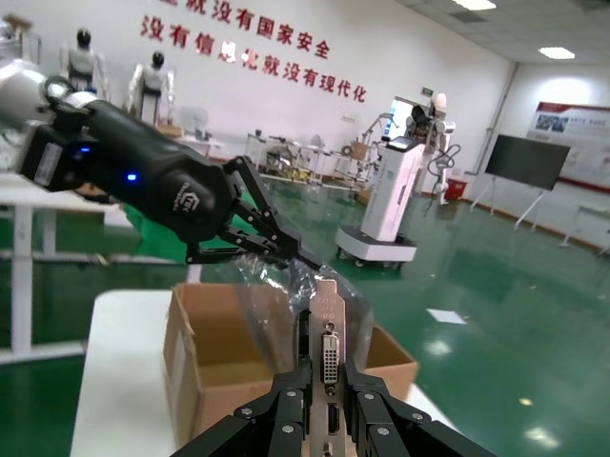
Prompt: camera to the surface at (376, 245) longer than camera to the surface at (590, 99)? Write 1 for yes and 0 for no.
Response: 0

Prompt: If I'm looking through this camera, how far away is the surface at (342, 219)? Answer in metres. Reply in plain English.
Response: 5.07 m, roughly.

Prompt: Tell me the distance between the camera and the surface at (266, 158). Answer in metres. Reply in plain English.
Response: Estimated at 6.27 m.

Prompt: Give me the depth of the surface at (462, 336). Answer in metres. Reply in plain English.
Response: Roughly 2.63 m from the viewpoint.

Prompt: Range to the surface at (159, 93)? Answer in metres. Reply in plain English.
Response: I'd estimate 5.25 m.

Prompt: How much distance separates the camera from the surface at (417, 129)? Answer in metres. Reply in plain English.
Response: 3.42 m, roughly.

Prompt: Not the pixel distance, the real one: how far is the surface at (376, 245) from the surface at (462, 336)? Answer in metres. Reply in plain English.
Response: About 1.04 m, straight-line.

